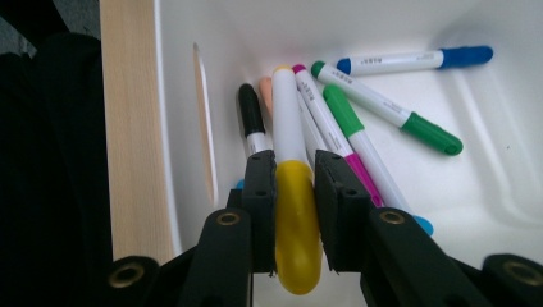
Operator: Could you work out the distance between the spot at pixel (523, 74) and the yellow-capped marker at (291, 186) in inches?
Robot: 10 in.
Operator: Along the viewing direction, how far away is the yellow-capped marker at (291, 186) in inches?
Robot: 4 in.
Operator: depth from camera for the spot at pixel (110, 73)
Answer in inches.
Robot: 10 in.
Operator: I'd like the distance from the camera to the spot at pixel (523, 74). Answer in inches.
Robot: 9 in.
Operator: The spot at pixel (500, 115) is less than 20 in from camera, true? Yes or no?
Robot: Yes.
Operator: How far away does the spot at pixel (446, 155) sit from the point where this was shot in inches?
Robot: 9 in.
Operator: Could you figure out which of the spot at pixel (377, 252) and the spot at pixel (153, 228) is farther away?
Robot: The spot at pixel (153, 228).
